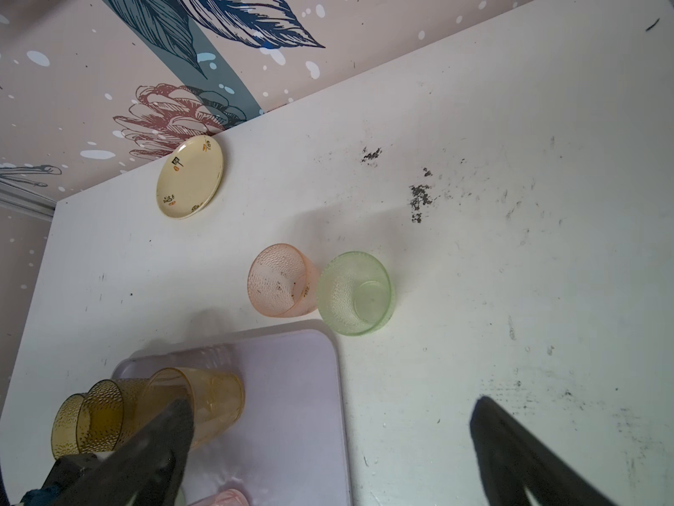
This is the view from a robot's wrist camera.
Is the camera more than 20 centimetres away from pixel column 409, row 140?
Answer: Yep.
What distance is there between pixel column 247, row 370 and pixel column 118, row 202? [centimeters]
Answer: ~46.5 centimetres.
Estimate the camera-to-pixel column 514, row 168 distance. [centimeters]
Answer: ~31.7 centimetres.
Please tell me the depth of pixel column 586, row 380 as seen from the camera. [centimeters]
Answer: ~25.1 centimetres.
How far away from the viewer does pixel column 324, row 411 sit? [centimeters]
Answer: ~31.9 centimetres.
